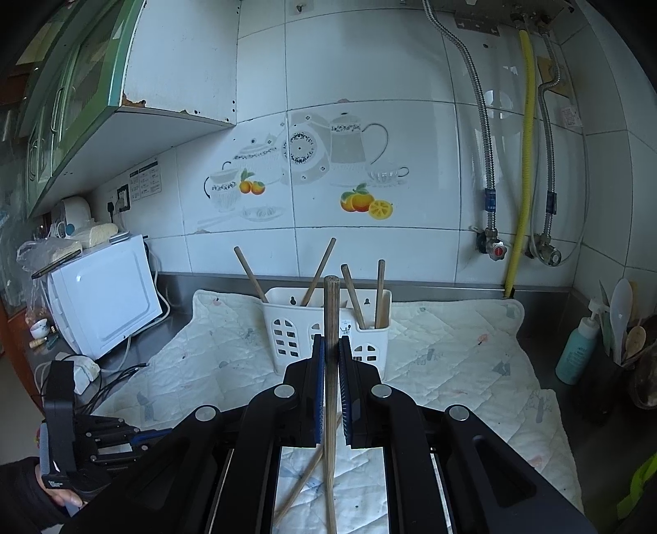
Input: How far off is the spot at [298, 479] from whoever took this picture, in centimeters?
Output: Depth: 23.1 centimetres.
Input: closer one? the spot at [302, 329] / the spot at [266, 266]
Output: the spot at [302, 329]
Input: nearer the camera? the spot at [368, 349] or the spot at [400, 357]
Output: The spot at [368, 349] is nearer.
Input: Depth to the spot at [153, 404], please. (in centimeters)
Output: It's 32.3 centimetres away.
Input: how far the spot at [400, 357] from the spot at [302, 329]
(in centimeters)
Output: Estimated: 20.4 centimetres.
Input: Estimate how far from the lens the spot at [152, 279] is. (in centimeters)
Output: Around 64.3 centimetres.
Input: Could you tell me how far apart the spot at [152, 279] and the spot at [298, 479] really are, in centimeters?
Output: About 69.3 centimetres apart.
